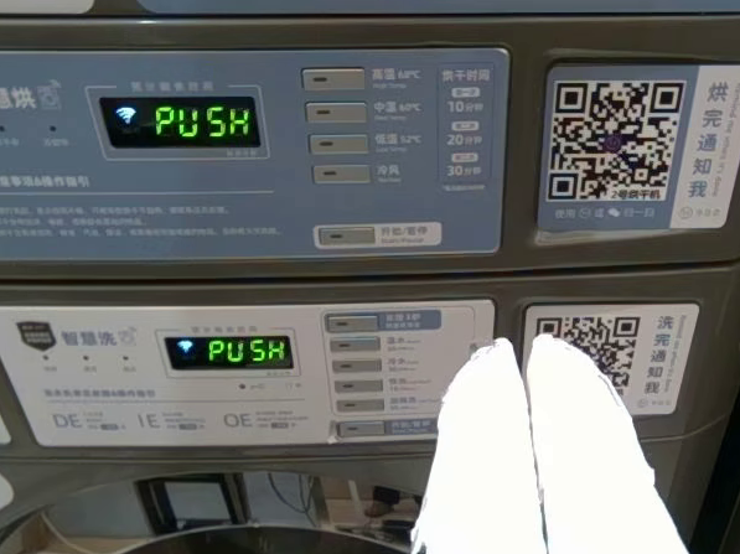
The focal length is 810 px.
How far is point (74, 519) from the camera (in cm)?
56.0
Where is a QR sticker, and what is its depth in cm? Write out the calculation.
Pixel: (616, 114)
Endpoints: (549, 139), (675, 141)
Apparent span = √((675 - 549)² + (141 - 139)²) = 126 px
Real span ≈ 6.2 cm
Depth = focal length · real span / apparent span = 810 · 6.2 / 126 = 39.9 cm
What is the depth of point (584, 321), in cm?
46.2
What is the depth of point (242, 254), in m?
0.413
